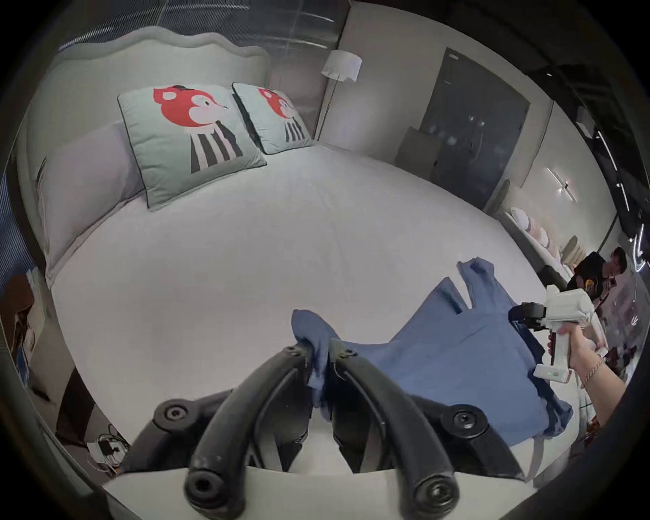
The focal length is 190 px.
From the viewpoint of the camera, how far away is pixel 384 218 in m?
0.482

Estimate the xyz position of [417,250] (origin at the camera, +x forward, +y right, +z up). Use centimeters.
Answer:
(40.7, 21.1, 2.0)

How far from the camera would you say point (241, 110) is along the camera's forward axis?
0.638 m

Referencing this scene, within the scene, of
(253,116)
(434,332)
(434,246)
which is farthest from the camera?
(253,116)

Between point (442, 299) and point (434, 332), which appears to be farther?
point (442, 299)

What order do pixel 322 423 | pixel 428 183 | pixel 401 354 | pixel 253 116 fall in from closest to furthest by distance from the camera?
pixel 322 423, pixel 401 354, pixel 253 116, pixel 428 183

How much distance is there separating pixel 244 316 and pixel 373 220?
365mm

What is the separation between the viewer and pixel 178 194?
0.356m

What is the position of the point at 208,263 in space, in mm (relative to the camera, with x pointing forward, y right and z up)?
(258, -177, -6)

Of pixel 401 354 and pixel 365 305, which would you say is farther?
pixel 365 305

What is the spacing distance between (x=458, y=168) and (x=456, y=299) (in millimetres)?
2808

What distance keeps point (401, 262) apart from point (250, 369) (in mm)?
315

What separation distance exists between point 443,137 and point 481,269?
256.7 cm

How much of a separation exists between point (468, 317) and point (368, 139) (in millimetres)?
2671

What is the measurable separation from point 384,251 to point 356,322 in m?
0.180

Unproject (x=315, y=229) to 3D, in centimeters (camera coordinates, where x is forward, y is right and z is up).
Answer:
(37.5, -1.9, 5.9)

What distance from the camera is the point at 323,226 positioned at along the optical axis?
1.276 ft

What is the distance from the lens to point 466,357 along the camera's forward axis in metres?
0.224

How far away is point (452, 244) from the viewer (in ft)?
1.592

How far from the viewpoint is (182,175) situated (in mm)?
346

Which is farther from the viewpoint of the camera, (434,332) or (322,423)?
(434,332)

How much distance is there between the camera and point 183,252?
0.260m

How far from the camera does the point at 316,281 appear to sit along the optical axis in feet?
0.926
